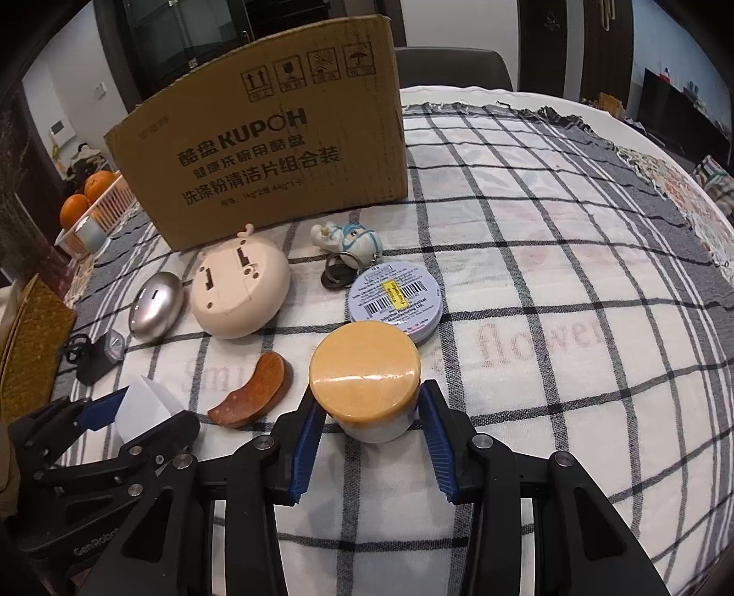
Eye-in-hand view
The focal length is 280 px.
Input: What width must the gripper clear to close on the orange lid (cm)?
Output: 3.9
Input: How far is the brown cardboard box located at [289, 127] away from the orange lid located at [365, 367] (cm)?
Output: 16.1
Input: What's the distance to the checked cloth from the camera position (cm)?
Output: 13.5
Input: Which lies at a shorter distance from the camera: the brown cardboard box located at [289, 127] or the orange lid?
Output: orange lid
